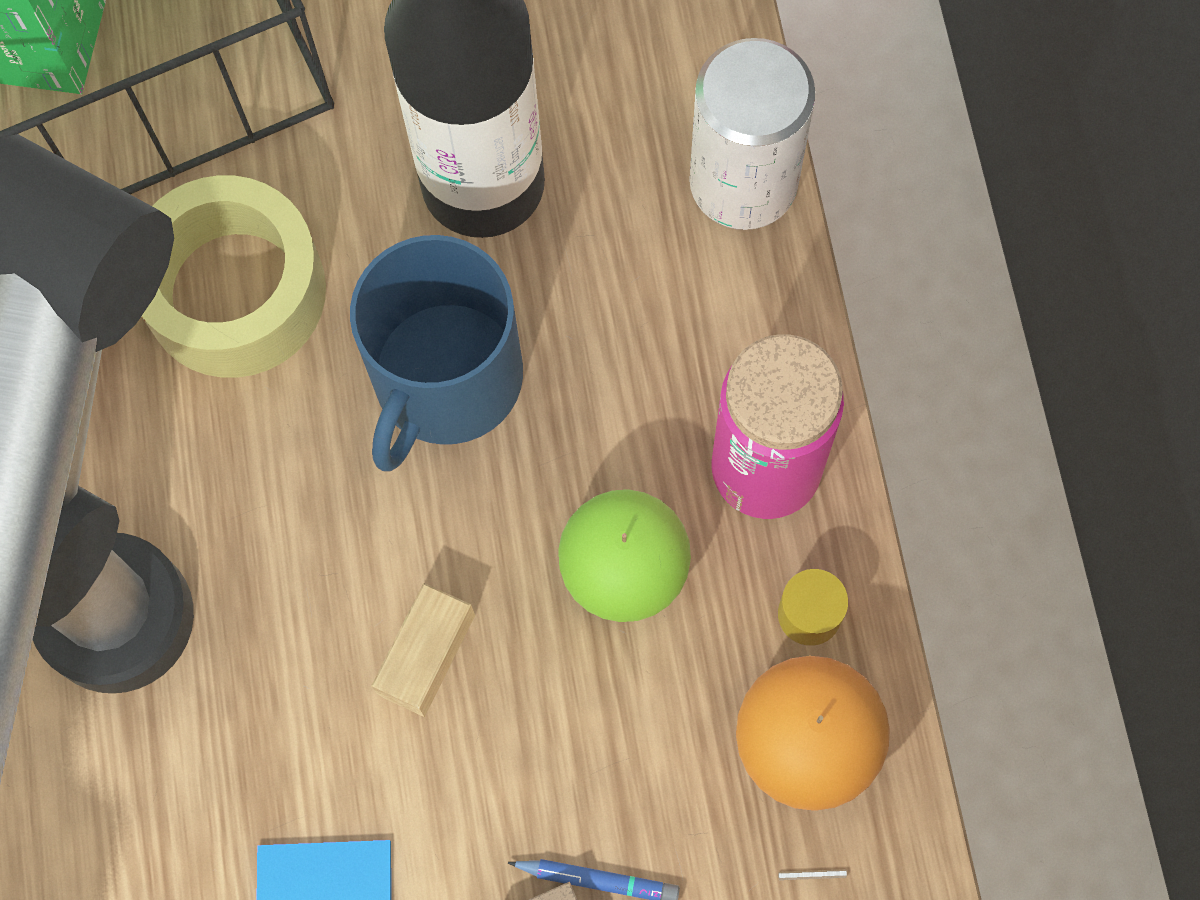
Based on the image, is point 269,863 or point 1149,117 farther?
point 1149,117

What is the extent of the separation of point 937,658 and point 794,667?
748 millimetres

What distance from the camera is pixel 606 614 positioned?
106.9 cm

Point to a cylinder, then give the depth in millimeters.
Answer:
(812,607), 1075 millimeters

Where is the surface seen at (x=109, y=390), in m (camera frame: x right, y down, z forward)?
(-0.291, -0.035, 1.155)

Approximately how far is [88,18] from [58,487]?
0.499m

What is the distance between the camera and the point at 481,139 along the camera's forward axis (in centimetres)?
105.6

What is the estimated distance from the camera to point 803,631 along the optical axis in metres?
1.072

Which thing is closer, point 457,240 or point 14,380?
point 14,380

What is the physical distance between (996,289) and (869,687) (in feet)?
2.944

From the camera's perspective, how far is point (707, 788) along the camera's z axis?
108.0cm

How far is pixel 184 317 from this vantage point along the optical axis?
1116mm

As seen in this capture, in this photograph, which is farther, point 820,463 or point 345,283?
point 345,283

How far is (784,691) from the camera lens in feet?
3.362

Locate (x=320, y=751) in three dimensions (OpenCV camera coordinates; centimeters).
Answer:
(-15.6, 16.9, 108.9)

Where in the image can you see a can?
(750, 132)

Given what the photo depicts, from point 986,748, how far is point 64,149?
0.966 metres

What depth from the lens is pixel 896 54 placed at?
1934 mm

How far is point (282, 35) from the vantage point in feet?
4.012
